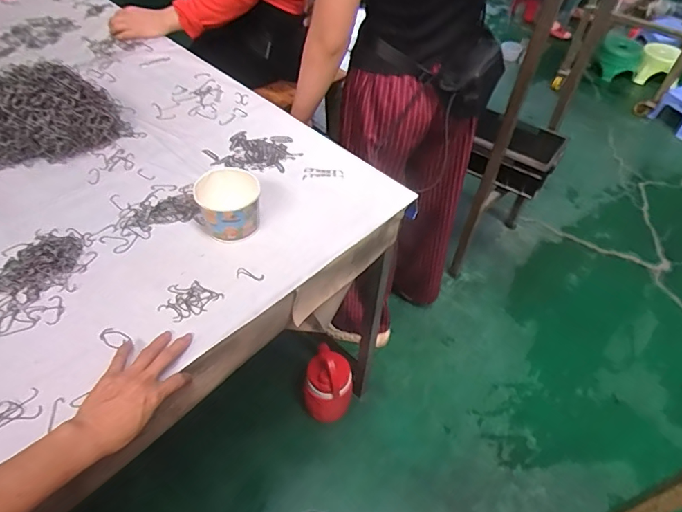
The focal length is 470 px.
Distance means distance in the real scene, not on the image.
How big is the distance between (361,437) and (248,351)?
733 mm

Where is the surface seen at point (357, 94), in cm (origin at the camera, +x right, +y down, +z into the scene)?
(3.3, -31.1, 91.4)

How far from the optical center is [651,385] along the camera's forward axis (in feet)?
4.670

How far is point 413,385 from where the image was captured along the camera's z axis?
1.424m

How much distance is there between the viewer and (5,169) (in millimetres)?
801

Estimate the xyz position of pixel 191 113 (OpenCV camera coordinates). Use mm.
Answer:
(-289, -274, 915)

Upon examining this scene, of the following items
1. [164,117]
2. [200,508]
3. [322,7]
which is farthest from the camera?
[200,508]

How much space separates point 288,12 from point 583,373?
1.317 meters

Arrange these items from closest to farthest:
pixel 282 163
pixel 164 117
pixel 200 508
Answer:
1. pixel 282 163
2. pixel 164 117
3. pixel 200 508

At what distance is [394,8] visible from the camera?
801mm

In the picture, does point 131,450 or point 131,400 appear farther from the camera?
point 131,450

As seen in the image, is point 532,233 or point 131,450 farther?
point 532,233

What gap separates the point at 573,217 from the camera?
189.8 centimetres

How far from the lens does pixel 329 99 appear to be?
1.826 meters

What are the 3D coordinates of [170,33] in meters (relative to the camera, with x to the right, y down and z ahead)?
(-0.405, -0.529, 1.127)

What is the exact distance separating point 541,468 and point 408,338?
51.2cm

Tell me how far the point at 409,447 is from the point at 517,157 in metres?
0.875

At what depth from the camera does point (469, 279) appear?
1.673 m

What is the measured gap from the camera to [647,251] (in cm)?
179.2

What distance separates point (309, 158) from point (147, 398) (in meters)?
0.490

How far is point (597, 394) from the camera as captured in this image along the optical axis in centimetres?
139.2

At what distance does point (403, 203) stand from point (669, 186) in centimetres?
181.6

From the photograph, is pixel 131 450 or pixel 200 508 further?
pixel 200 508
